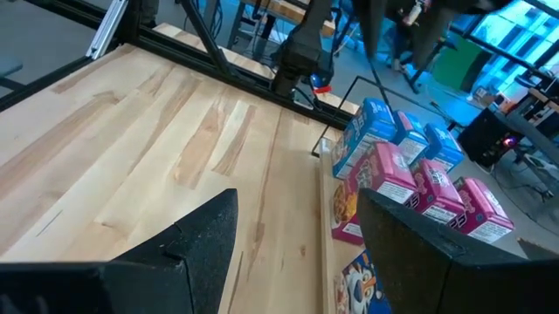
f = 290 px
The lateral offset of the blue box at <443, 152> from the gripper fingertips is 24.2 centimetres right.
The axial distance from the jaws to the blue box at <443, 152> is 31.0 centimetres.
To be level with the pink Raisin Bran cereal box at <435, 201>, the gripper must still advance 18.1 centimetres.
